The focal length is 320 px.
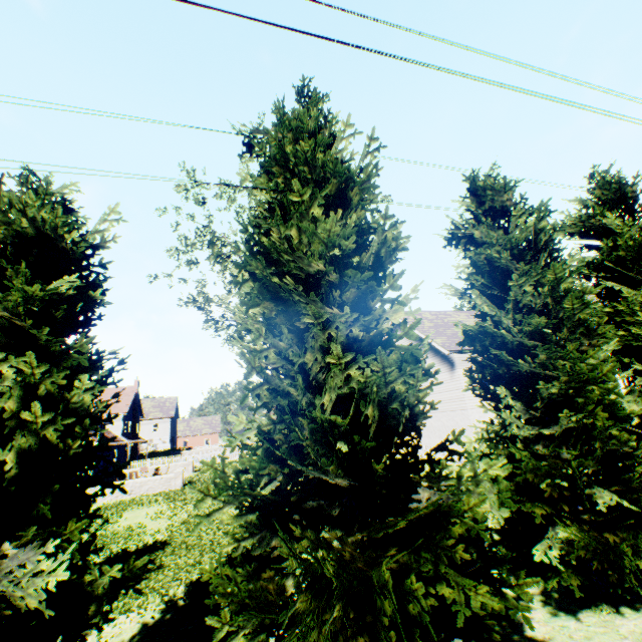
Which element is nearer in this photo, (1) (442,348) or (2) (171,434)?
(1) (442,348)

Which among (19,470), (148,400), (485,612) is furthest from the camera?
(148,400)

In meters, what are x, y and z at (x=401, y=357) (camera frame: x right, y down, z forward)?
(1.41, 0.64, 5.62)

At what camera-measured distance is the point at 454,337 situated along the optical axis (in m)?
21.1

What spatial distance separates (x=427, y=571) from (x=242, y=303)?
551cm

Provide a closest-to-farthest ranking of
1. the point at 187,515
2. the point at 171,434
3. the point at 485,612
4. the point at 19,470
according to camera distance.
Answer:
the point at 19,470 → the point at 485,612 → the point at 187,515 → the point at 171,434

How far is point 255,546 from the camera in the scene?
16.8 ft

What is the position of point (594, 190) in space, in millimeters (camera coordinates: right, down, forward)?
(9208, -4409, 10812)

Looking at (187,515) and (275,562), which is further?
(187,515)

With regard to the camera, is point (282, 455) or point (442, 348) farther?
point (442, 348)

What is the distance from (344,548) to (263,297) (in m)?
4.02

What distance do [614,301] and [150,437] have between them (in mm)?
67472

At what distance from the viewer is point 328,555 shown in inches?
160

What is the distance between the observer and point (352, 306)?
232 inches

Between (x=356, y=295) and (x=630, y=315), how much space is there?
9.32 meters

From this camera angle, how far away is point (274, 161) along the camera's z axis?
659cm

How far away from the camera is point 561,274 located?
7.03m

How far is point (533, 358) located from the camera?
7.56 metres

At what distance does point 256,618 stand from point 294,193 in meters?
7.00

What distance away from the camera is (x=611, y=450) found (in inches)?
281

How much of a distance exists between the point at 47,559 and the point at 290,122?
8.72 metres

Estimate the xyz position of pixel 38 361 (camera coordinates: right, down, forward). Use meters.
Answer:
(-4.27, 0.61, 4.86)

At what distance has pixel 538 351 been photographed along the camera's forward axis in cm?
721
